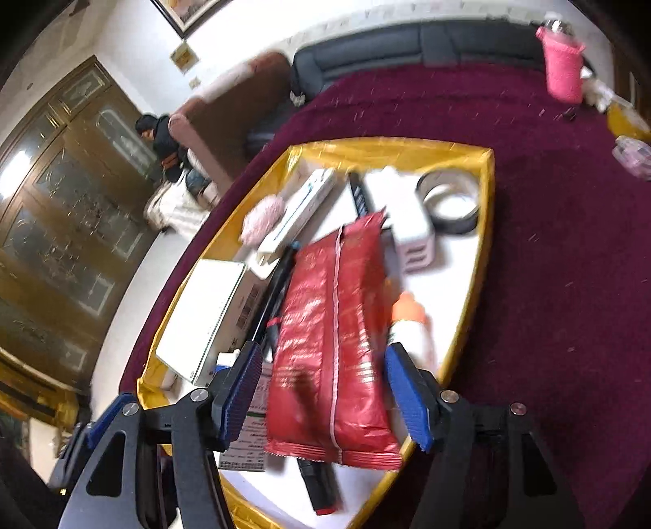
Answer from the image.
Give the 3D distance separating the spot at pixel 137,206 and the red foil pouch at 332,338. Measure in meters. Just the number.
3.13
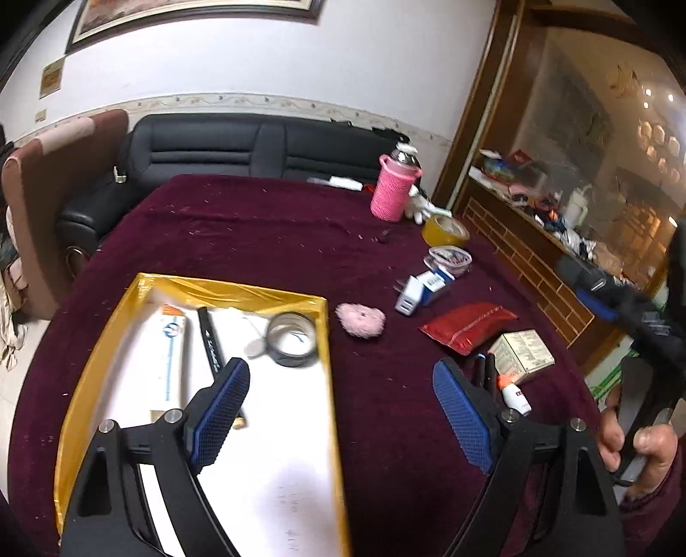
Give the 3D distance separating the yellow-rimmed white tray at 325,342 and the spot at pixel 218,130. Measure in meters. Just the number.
1.41
